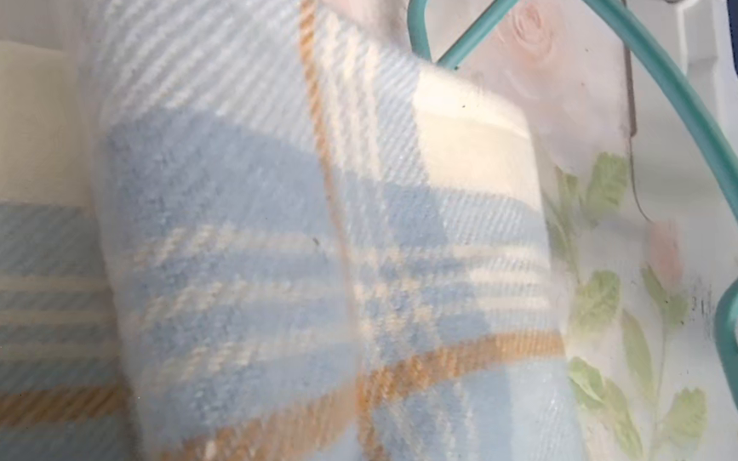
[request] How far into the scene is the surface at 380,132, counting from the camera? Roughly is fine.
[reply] 136 millimetres
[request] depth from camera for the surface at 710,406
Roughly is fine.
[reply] 384 millimetres
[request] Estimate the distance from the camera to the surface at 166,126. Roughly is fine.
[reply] 84 millimetres
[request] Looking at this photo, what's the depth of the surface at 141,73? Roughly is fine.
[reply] 84 millimetres
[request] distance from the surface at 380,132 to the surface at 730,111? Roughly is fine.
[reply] 301 millimetres
